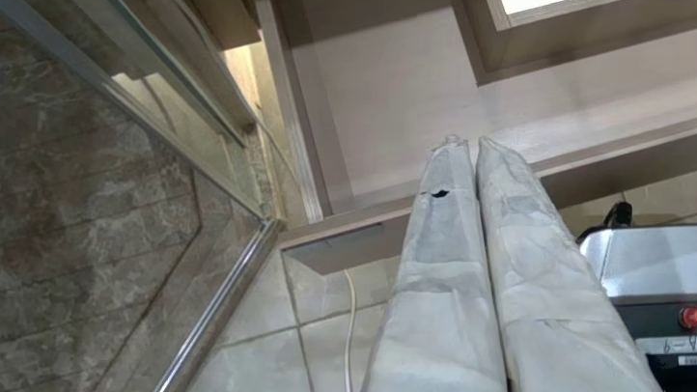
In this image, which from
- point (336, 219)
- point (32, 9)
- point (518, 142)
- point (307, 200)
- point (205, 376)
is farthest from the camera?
point (205, 376)

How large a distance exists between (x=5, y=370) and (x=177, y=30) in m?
0.655

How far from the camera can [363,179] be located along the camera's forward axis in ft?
2.661

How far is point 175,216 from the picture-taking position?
1079 millimetres

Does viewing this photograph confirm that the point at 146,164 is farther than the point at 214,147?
Yes

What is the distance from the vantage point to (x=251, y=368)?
1.017 metres

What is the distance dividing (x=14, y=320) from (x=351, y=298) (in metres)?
0.540

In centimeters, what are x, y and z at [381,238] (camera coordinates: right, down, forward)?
(3.4, 4.4, 62.4)

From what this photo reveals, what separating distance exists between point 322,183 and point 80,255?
51.8 cm

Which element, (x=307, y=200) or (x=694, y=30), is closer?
(x=307, y=200)

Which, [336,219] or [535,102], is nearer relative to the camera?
[336,219]

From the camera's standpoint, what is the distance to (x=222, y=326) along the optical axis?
1032mm

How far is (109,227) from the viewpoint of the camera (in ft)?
3.553

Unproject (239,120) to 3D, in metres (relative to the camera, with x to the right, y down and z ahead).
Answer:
(-0.175, -0.123, 1.042)

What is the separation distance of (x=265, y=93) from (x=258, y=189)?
0.581ft

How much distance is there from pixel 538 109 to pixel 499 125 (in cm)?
5.8

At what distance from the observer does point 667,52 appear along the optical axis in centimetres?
81.1

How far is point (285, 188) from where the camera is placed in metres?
1.068

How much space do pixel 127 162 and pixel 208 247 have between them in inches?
8.36

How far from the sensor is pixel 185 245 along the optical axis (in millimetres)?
1063

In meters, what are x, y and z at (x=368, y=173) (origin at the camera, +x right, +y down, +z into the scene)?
(0.027, -0.029, 0.812)

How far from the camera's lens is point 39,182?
1.119m

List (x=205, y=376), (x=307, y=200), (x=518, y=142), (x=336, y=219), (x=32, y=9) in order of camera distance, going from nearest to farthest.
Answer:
1. (x=32, y=9)
2. (x=336, y=219)
3. (x=307, y=200)
4. (x=518, y=142)
5. (x=205, y=376)
